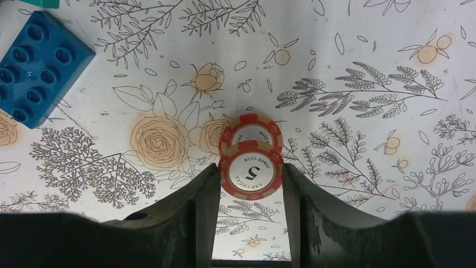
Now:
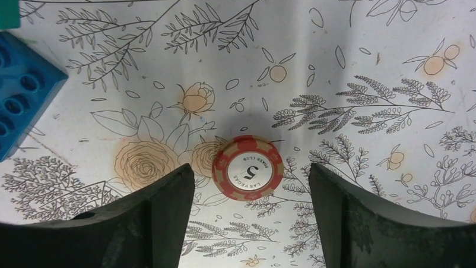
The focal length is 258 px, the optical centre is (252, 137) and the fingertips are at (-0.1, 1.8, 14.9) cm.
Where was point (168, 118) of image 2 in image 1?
[181, 95]
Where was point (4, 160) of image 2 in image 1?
[33, 128]
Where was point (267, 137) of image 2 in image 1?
[271, 117]
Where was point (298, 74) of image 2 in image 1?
[301, 58]
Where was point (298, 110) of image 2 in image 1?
[300, 93]
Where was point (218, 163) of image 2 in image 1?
[224, 139]
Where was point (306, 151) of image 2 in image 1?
[307, 132]
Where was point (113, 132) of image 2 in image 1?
[131, 106]
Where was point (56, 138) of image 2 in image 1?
[80, 111]
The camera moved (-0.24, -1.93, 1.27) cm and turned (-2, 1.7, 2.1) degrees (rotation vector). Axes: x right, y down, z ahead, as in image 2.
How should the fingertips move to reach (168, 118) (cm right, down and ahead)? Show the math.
Match in image 1: (181, 95)
Lens distortion: small
With the camera's turn undone = (181, 95) rotated by (2, -1.7, -2.1) degrees = (171, 88)
Shift in y = 88 - 118 = -30 px
Pixels from centre = 88 - 137 = -49 px
Depth = (focal length * move down - pixels from centre * move ahead) / shift = (258 * (-1.93) - (-49) * 1.27) / (-30) = (-497.94 - (-62.23)) / (-30) = -435.71 / (-30) = 14.5 cm
Right of the camera = (x - centre x) * depth / focal length = (168 - 252) * 14.5 / 258 = -4.7 cm
Down from the camera = (y - centre y) * depth / focal length = (118 - 137) * 14.5 / 258 = -1.1 cm
Offset = (right, down, depth) - fingertips = (-4.7, -1.1, 14.5) - (-0.1, 1.8, 14.9) = (-4.6, -2.9, -0.4) cm
Between the fingers? no
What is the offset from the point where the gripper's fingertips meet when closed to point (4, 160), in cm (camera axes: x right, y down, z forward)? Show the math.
Match in image 1: (33, 128)
Lens distortion: small
With the camera's turn undone = (33, 128) rotated by (2, -1.7, -2.1) degrees = (19, 127)
Shift in y = 127 - 160 = -33 px
Pixels from centre = 127 - 137 = -10 px
Depth = (focal length * move down - pixels from centre * move ahead) / shift = (258 * (-1.93) - (-10) * 1.27) / (-33) = (-497.94 - (-12.7)) / (-33) = -485.24 / (-33) = 14.7 cm
Right of the camera ~ -14.4 cm
Down from the camera ~ 1.3 cm
Offset = (right, down, depth) - fingertips = (-14.4, 1.3, 14.7) - (-0.1, 1.8, 14.9) = (-14.3, -0.5, -0.2) cm
Between the fingers? no
